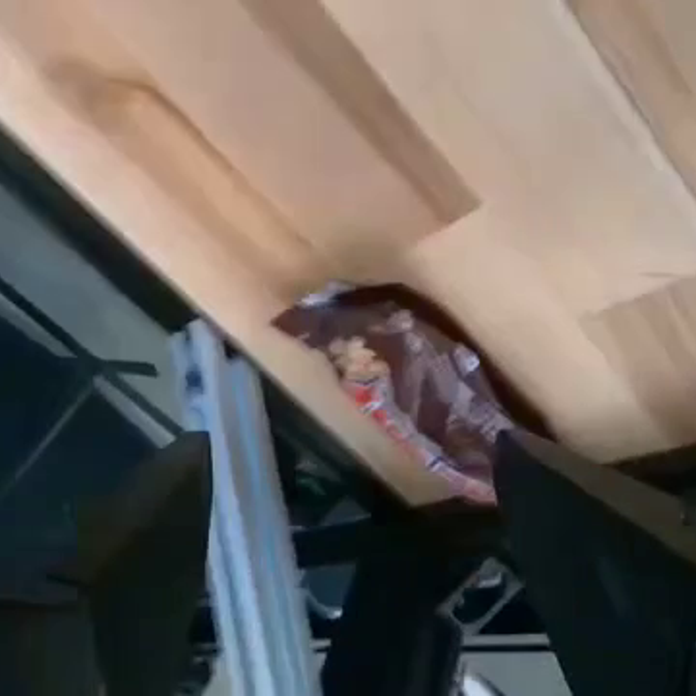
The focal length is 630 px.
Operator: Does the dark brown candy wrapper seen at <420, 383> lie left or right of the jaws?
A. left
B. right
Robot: B.
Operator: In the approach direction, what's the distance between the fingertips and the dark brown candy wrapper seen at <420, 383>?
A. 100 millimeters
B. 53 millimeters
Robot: B.
